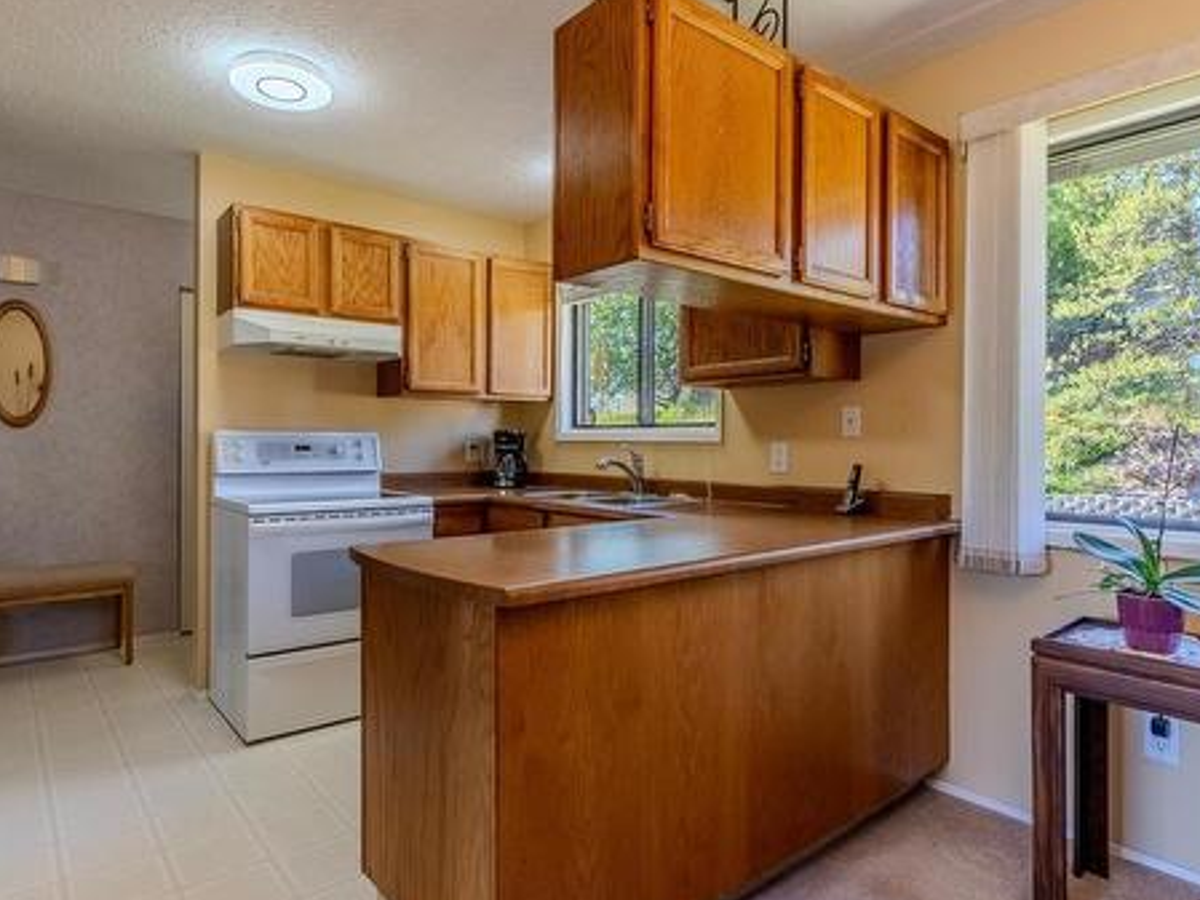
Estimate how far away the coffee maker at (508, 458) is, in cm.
437.3
